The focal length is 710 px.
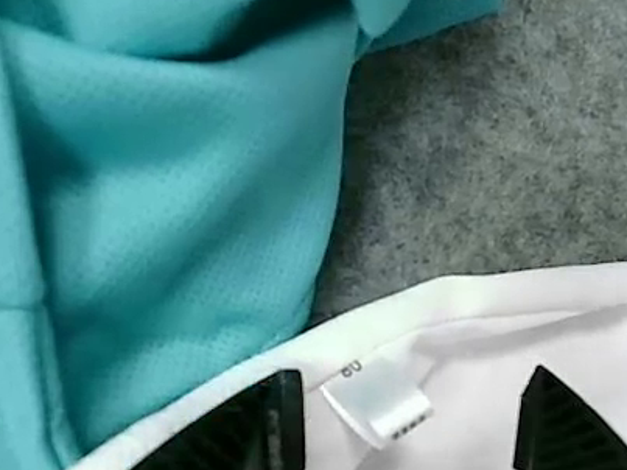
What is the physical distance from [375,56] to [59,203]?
0.295 feet

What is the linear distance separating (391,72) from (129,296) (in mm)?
88

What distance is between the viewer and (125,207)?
10.5 centimetres

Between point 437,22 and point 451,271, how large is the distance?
0.056m

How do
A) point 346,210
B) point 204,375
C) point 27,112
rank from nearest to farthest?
point 27,112
point 204,375
point 346,210

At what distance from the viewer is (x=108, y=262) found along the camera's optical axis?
104 millimetres

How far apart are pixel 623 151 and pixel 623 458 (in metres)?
0.097

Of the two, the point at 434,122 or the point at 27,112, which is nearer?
the point at 27,112

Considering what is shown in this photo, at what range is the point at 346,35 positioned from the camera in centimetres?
11.6

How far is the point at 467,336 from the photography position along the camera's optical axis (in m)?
0.147

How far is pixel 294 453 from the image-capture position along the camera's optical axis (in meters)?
0.119

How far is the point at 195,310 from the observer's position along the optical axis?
0.119m

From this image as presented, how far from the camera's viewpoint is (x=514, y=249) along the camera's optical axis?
16.7cm

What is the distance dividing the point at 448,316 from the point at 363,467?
0.036 metres

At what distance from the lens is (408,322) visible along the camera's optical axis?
0.461 feet

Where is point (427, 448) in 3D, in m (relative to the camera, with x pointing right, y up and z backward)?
(0.024, -0.045, -0.147)

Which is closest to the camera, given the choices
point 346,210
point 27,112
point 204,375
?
point 27,112

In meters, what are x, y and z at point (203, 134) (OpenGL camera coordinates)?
(-0.016, 0.015, -0.105)

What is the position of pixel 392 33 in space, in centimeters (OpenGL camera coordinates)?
(1.8, 4.4, -15.9)

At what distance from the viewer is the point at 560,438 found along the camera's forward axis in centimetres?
10.6

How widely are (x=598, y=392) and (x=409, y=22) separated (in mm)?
92

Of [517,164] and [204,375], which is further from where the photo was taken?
[517,164]
